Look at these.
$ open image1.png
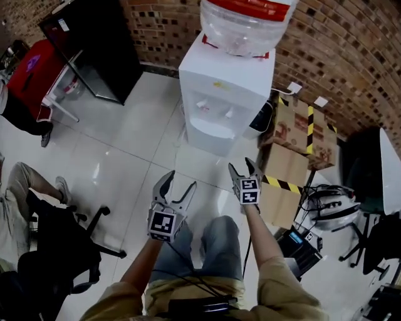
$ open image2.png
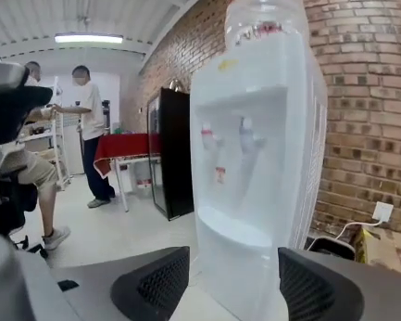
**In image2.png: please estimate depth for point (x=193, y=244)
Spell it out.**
Eighty-two centimetres.

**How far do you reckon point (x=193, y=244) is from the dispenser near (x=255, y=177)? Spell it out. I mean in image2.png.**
Seventy-eight centimetres.

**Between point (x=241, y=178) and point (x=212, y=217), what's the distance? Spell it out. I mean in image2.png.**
Fifteen centimetres.

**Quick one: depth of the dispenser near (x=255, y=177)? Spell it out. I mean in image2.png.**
Twenty-four centimetres.

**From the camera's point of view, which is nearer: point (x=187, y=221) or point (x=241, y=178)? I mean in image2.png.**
Point (x=241, y=178).

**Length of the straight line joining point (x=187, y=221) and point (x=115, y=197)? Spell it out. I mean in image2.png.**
One hundred twenty centimetres.

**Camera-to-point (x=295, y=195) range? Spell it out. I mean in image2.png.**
Seventeen centimetres.

